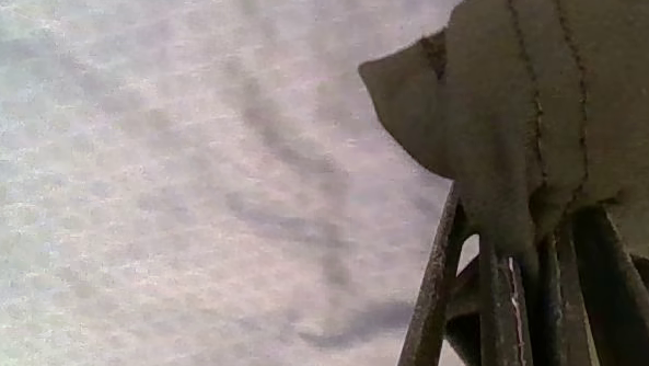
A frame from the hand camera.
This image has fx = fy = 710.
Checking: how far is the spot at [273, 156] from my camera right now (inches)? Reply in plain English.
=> Looks like 8.9 inches.
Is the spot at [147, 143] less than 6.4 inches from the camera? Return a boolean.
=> false
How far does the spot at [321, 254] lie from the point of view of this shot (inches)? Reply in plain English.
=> I'd estimate 9.4 inches.
